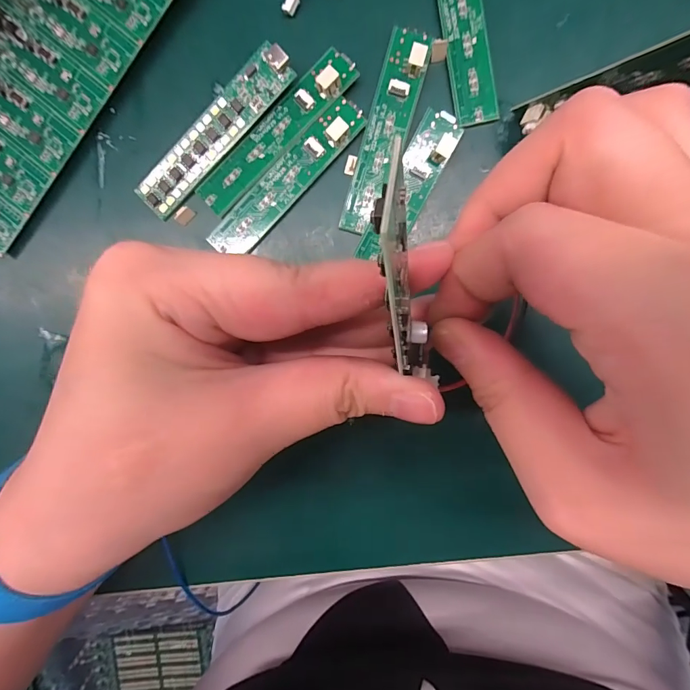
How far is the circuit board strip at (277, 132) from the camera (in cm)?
16.7
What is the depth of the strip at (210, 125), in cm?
17.0
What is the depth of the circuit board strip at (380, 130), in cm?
16.6
